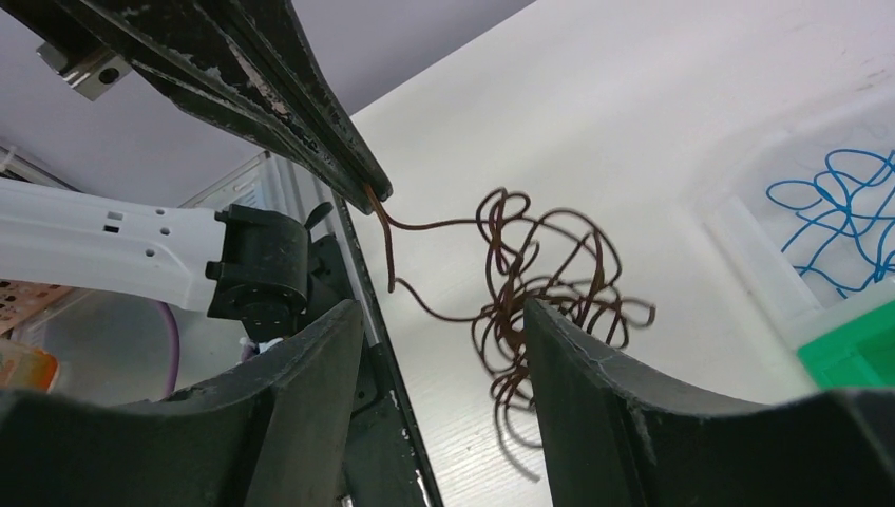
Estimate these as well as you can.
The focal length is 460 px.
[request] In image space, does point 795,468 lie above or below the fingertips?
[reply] below
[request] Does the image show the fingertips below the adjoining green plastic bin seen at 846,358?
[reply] no
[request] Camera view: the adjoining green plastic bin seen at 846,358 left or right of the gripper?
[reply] right
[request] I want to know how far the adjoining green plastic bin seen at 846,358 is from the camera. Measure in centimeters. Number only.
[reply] 24.9
